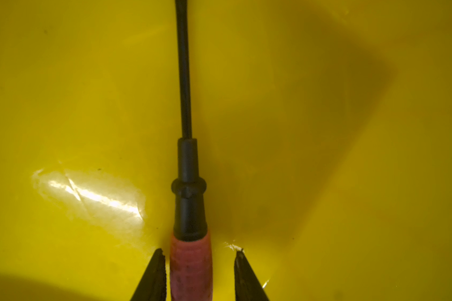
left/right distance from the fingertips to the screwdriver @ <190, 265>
left 0.8 centimetres
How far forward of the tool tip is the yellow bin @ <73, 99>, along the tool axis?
1.8 centimetres
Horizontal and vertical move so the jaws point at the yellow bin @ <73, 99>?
left 5.7 centimetres / up 7.4 centimetres
